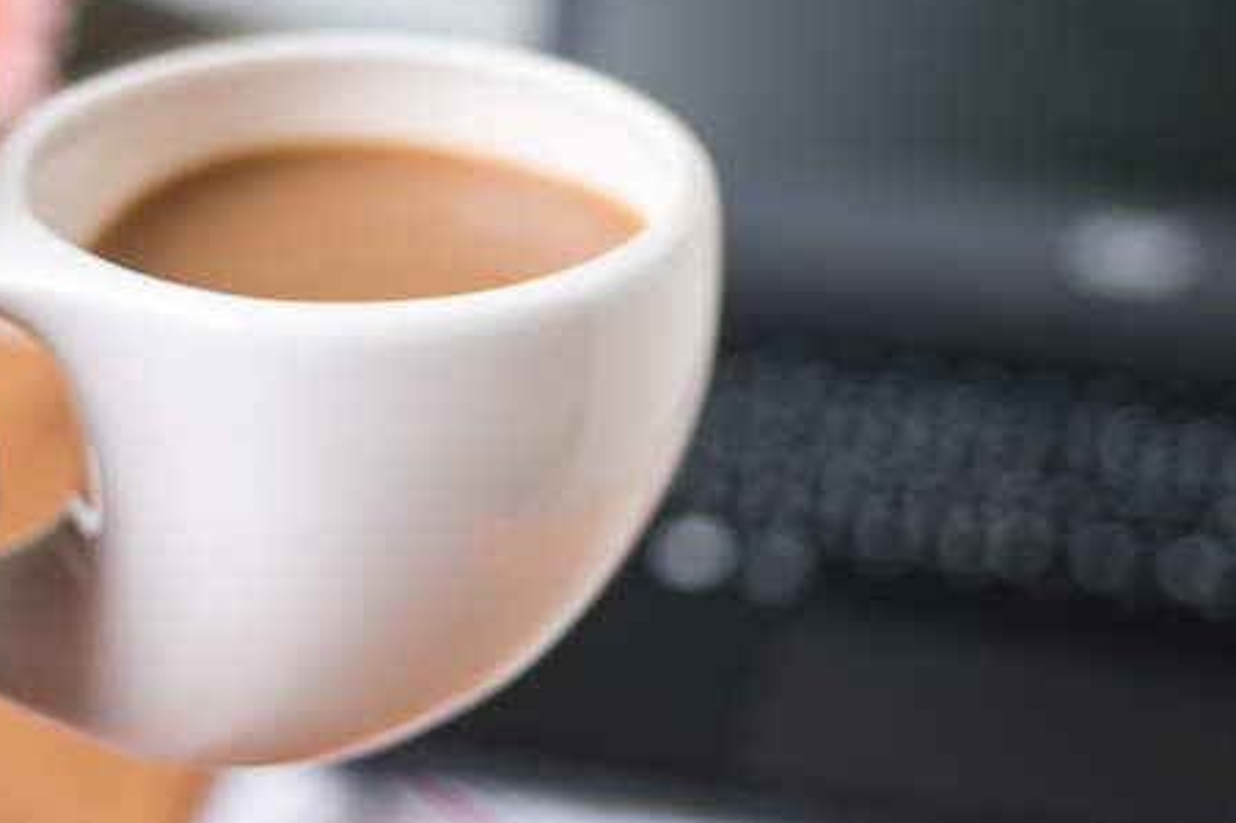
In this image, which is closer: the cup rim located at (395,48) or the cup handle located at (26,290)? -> cup handle
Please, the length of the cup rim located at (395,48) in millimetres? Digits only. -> 91
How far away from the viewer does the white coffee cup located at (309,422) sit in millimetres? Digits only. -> 323
